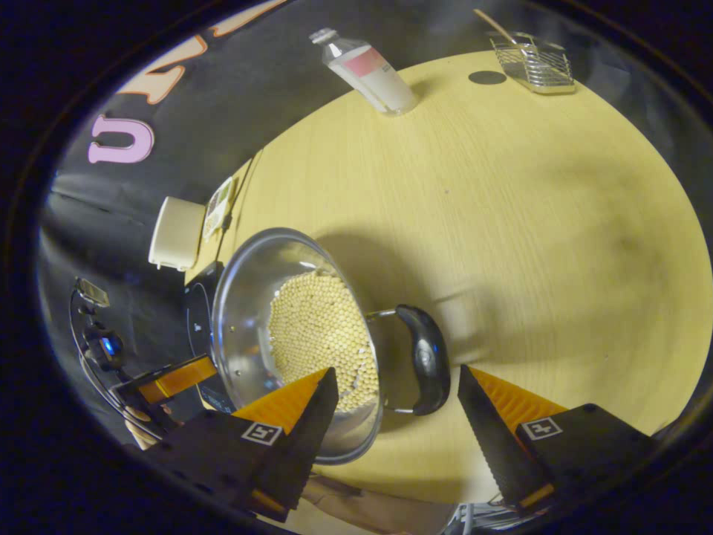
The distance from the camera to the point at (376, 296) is 233 millimeters.
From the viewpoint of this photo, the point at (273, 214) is 383 millimeters away.
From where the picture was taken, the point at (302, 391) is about 110 millimeters away.
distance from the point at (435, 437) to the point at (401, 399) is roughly 61 millimeters
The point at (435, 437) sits 168 millimeters from the camera.
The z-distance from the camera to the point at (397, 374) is 201 millimeters.
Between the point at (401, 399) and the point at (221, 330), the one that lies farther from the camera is the point at (221, 330).
